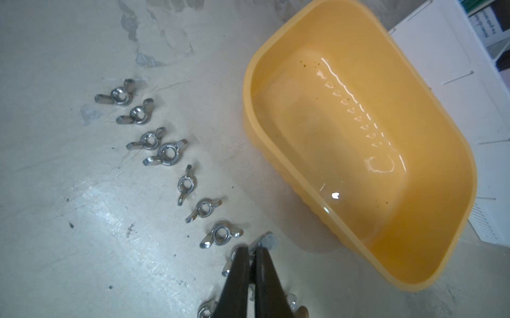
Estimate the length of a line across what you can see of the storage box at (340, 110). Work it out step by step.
Physical size ≈ 25.2 cm
Endpoints: (273, 34), (457, 241)
Size in the image = sqrt((457 - 273)^2 + (241 - 34)^2) = 277 px
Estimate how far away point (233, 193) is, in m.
0.19
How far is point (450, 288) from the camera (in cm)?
25.8
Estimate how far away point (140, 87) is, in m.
0.18
